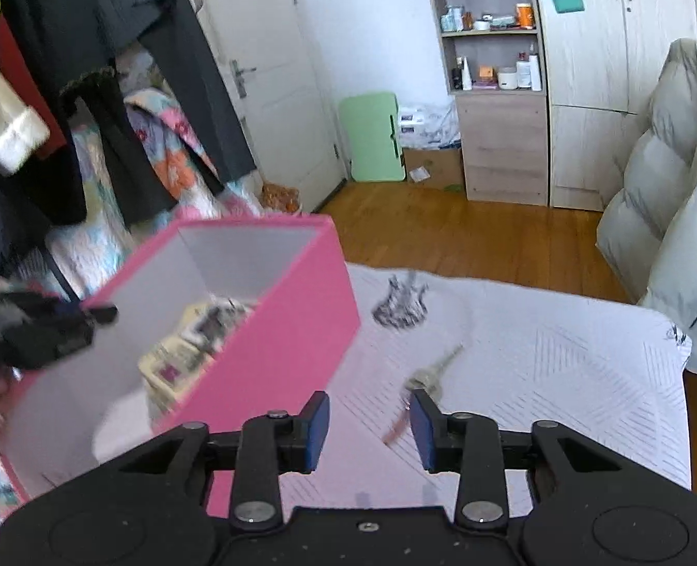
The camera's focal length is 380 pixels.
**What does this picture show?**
A black gripper is over a white covered surface with a small thin object on it and an open pink box beside it, in a room with hanging clothes, a door and shelves.

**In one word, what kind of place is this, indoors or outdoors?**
Indoors

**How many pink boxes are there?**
There is one pink box.

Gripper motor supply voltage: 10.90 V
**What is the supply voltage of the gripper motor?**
10.90 V

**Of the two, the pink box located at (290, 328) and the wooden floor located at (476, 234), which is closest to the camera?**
The pink box

